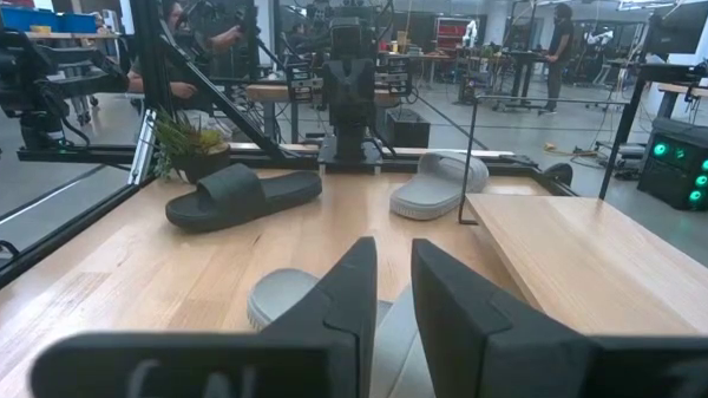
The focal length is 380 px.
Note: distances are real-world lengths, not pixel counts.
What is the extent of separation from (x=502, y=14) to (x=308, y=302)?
536.5cm

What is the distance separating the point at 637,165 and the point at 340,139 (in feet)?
12.180

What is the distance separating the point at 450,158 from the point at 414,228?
0.168 m

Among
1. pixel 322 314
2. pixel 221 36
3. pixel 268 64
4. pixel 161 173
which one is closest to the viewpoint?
pixel 322 314

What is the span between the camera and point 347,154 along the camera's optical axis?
750 millimetres

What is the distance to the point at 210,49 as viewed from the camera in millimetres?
1978

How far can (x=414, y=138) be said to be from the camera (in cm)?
264.2

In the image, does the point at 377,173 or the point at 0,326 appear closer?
the point at 0,326

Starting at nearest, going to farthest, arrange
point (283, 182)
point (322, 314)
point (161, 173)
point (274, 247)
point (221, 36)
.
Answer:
1. point (322, 314)
2. point (274, 247)
3. point (283, 182)
4. point (161, 173)
5. point (221, 36)

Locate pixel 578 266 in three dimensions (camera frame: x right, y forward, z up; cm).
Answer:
(21.5, 35.8, -6.4)

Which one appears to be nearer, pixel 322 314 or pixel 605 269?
pixel 322 314

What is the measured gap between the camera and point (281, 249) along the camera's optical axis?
466 millimetres

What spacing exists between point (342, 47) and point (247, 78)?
166.4 cm

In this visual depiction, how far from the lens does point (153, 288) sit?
387mm

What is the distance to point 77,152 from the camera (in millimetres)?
745

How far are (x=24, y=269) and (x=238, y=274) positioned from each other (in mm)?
235

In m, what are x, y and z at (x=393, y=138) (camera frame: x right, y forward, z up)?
(0.274, 2.620, 0.415)

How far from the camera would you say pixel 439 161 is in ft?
2.113

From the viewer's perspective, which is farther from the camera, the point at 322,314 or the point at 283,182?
the point at 283,182

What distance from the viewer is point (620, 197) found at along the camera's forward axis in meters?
2.947

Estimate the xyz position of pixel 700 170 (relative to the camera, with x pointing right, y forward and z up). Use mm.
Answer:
(2501, 2673, 203)

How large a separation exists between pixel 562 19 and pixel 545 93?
0.885m

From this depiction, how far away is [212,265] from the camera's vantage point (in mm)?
432
